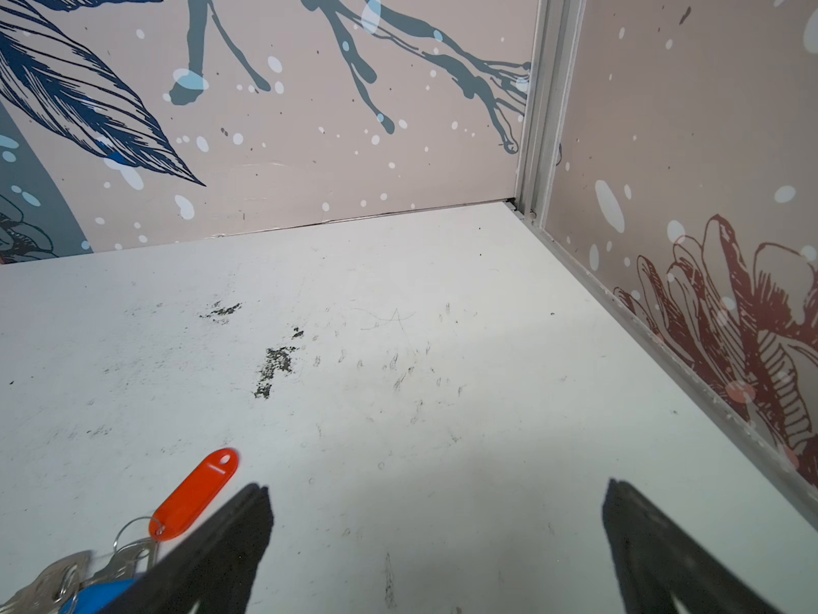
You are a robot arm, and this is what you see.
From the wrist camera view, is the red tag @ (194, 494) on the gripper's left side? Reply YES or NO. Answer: YES
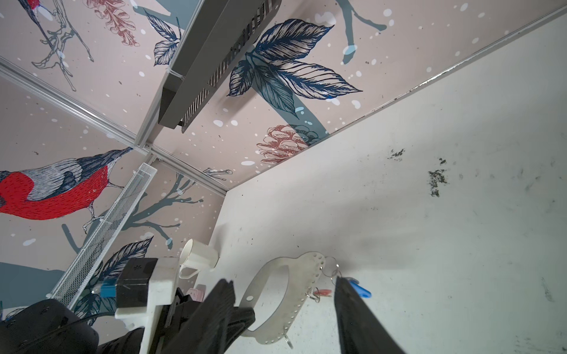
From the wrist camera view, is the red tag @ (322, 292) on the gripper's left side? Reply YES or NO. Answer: NO
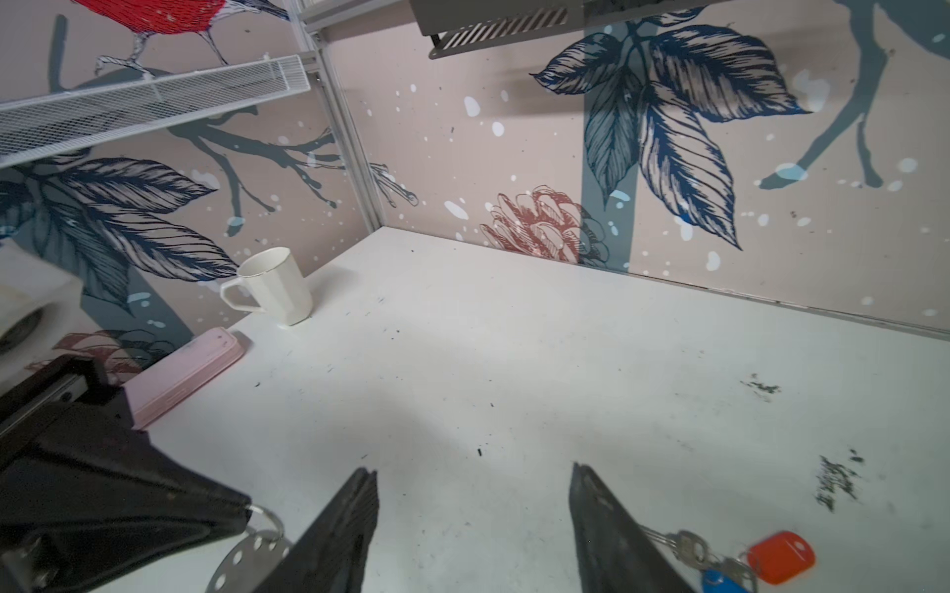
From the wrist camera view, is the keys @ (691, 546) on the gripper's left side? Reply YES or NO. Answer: NO
